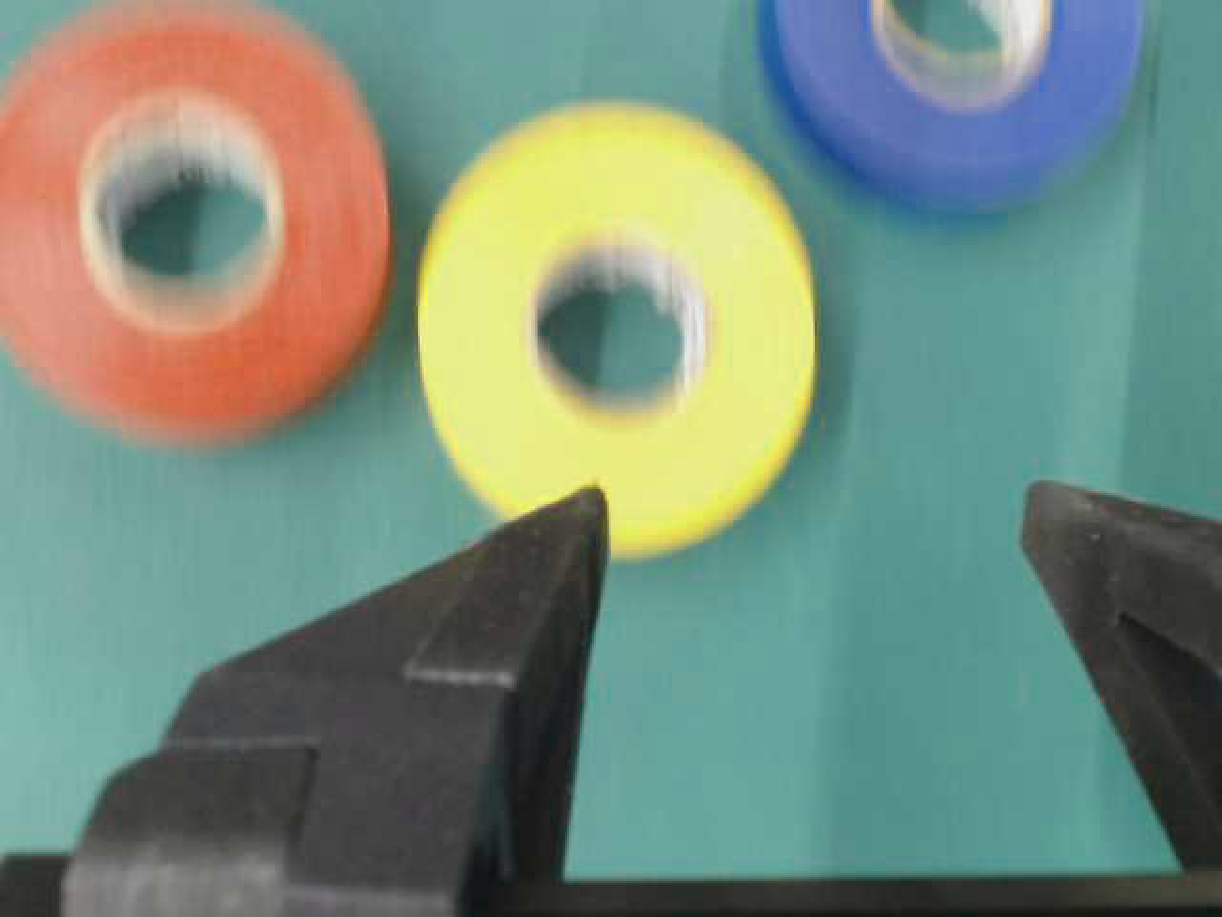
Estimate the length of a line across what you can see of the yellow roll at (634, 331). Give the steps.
Real span ≈ 7.5 cm
Edges: (419, 331), (816, 331)
Span in the image = 816 − 419 = 397 px
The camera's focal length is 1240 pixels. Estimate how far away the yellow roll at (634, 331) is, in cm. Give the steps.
Distance = focal length × real span / span in the image = 1240 × 7.5 / 397 = 23.4 cm
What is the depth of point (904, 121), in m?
0.24
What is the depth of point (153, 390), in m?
0.22
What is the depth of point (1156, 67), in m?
0.27
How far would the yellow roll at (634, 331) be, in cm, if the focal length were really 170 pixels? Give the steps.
Distance = focal length × real span / span in the image = 170 × 7.5 / 397 = 3.2 cm
